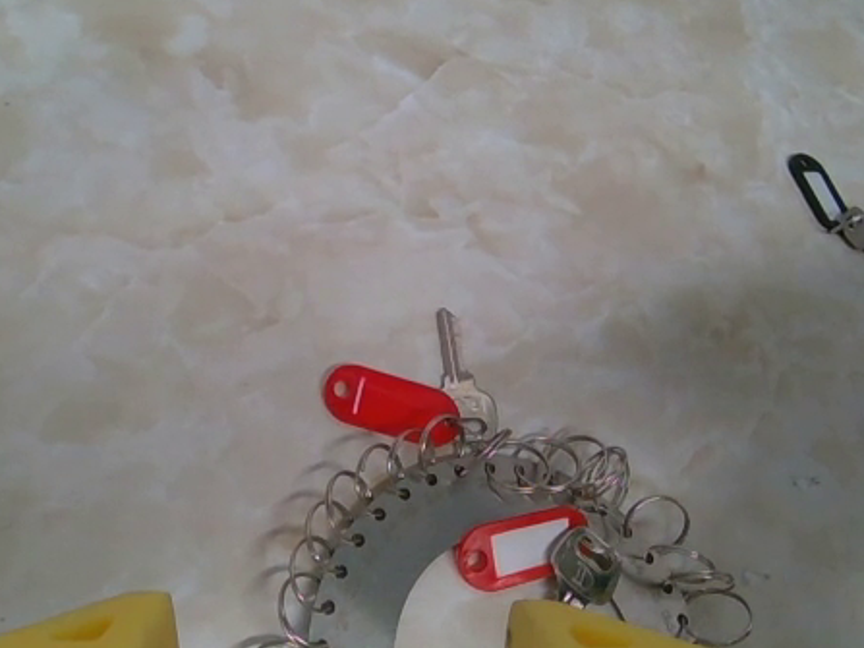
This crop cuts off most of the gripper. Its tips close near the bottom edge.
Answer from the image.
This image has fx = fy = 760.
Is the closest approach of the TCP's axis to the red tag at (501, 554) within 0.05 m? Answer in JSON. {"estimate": false}
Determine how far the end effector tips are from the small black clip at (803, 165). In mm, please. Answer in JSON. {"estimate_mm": 400}
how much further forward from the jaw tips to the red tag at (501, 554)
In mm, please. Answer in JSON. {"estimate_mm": 128}
